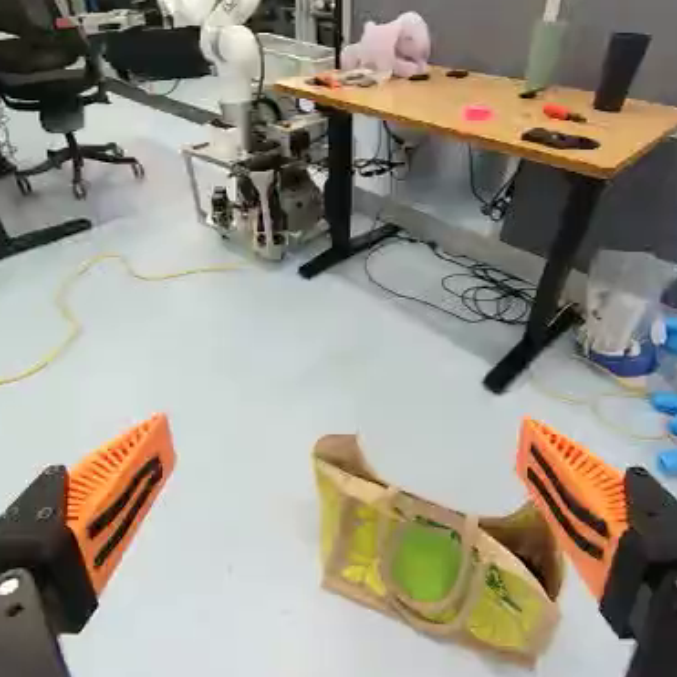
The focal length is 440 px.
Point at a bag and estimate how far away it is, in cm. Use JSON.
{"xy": [469, 581], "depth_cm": 75.6}
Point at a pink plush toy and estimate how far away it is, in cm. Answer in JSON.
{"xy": [396, 44], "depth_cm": 127.7}
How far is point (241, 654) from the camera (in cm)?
83.1
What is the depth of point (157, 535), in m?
1.00
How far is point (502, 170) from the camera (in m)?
1.50
